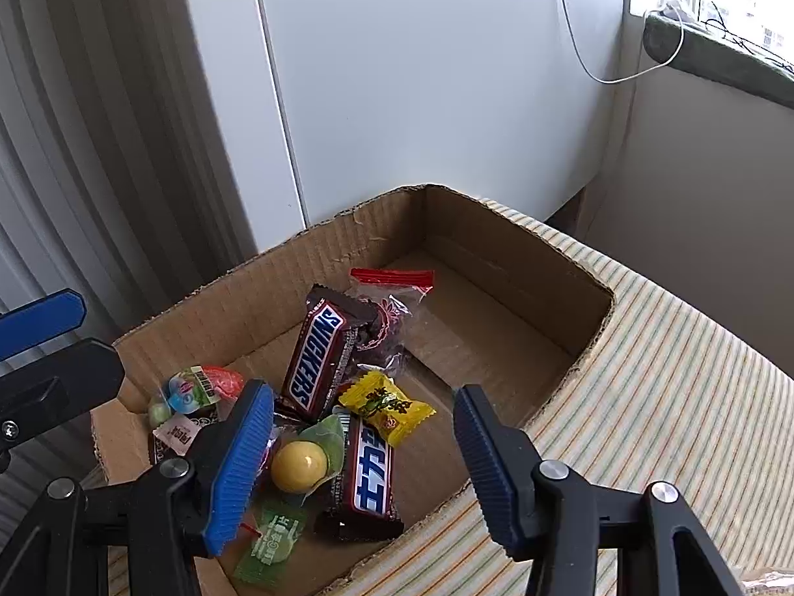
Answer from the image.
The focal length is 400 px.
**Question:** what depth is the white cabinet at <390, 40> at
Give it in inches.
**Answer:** Approximately 8.8 inches

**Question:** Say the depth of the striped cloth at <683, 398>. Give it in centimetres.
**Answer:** Approximately 19.3 centimetres

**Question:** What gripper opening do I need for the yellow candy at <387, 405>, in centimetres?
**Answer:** Approximately 2.4 centimetres

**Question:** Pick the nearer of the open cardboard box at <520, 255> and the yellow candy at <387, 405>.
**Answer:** The yellow candy

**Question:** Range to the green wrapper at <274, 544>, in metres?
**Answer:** Approximately 0.162 metres

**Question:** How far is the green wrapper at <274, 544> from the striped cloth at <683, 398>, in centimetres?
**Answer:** Approximately 26.1 centimetres

